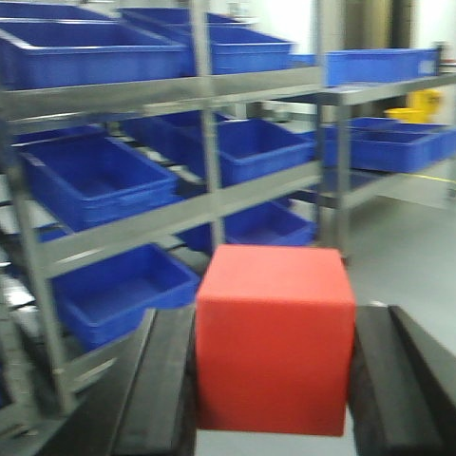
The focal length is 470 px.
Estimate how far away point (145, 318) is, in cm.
10.5
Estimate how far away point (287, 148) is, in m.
1.978
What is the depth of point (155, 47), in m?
1.380
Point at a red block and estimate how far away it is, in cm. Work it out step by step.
Pixel: (273, 343)
Endpoints: (269, 433), (278, 246)
Span in pixels = √((278 − 269)² + (433 − 246)²) = 187 px
Actual span ≈ 4.2 cm
Distance from the camera = focal length × actual span ÷ span in pixels = 470 × 4.2 ÷ 187 = 10.6 cm
